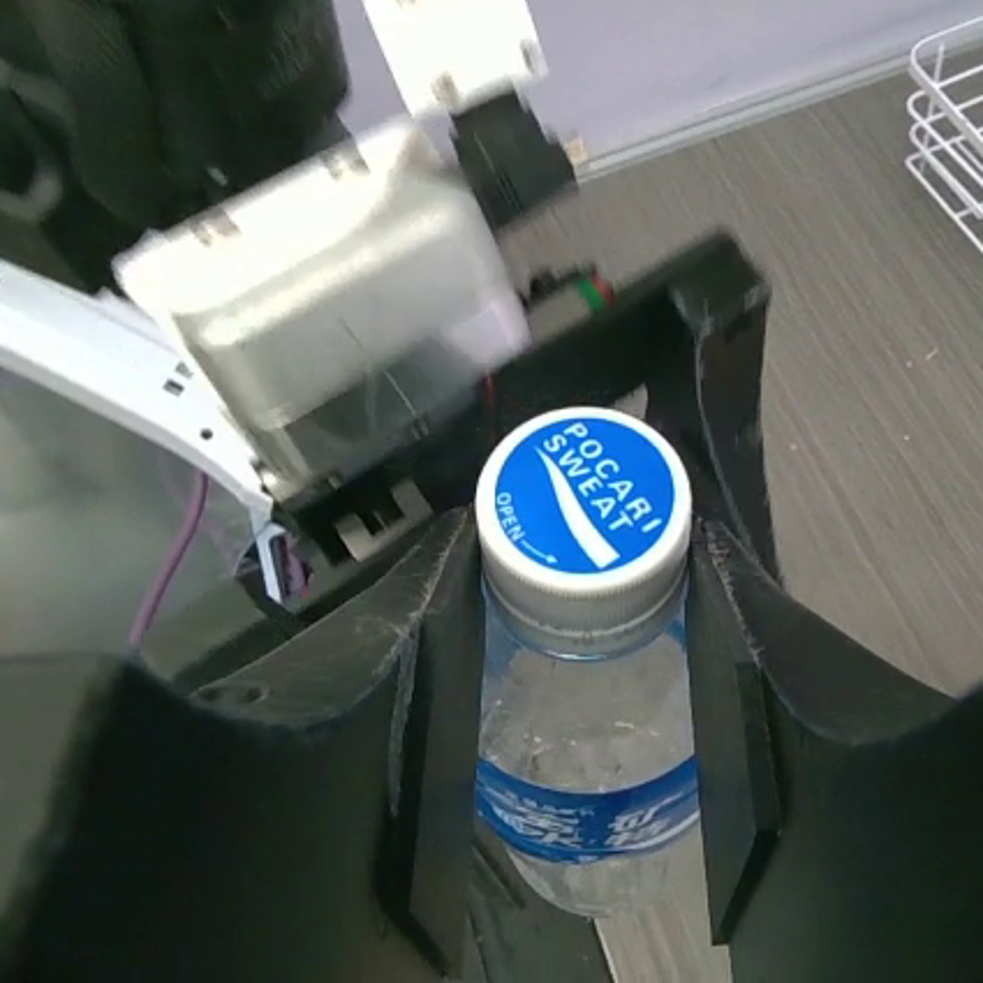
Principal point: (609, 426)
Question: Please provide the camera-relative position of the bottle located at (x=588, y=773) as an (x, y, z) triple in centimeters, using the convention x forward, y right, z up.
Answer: (14.9, -0.3, -5.7)

